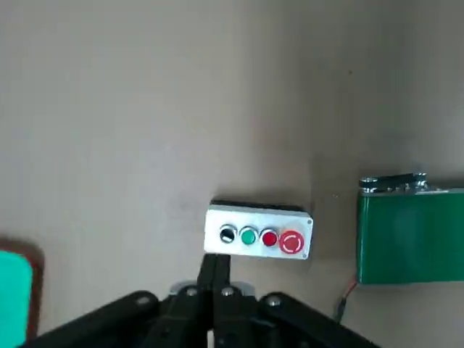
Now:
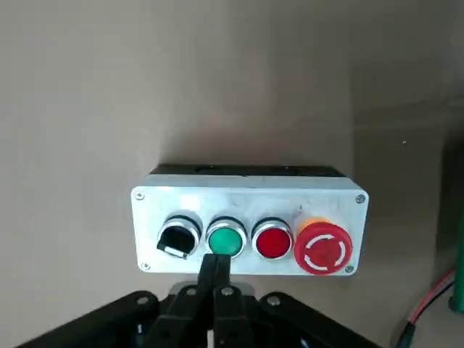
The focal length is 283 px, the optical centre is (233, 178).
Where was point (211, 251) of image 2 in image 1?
[241, 241]
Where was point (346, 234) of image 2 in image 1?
[301, 236]
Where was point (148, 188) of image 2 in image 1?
[214, 211]
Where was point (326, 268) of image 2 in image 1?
[292, 251]
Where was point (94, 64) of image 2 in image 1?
[187, 149]
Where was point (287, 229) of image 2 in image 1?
[276, 233]
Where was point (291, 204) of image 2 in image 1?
[277, 222]
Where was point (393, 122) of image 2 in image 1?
[330, 185]
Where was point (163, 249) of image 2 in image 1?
[220, 239]
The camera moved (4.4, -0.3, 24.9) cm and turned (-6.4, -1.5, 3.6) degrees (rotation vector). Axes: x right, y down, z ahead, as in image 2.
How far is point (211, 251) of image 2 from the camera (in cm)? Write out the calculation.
In image 1: (241, 241)
Lens distortion: small
Corrected for the turn = (241, 241) rotated by (6.4, 1.5, -3.6) degrees = (251, 208)
Shift in y = 208 − 251 = -43 px
Pixels from centre = 208 − 178 = 30 px
Depth = (focal length × move down − pixels from centre × move ahead) ÷ shift = (283 × (-0.3) − 30 × 24.9) ÷ (-43) = (-84.9 − 747) ÷ (-43) = -831.9 ÷ (-43) = 19.3 cm
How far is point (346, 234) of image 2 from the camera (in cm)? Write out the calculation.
In image 1: (301, 236)
Lens distortion: small
Corrected for the turn = (301, 236) rotated by (6.4, 1.5, -3.6) degrees = (310, 199)
Shift in x = 310 − 346 = -36 px
Pixels from centre = 310 − 233 = 77 px
Depth = (focal length × move right − pixels from centre × move ahead) ÷ shift = (283 × 4.4 − 77 × 24.9) ÷ (-36) = (1245.2 − 1917.3) ÷ (-36) = -672.1 ÷ (-36) = 18.7 cm
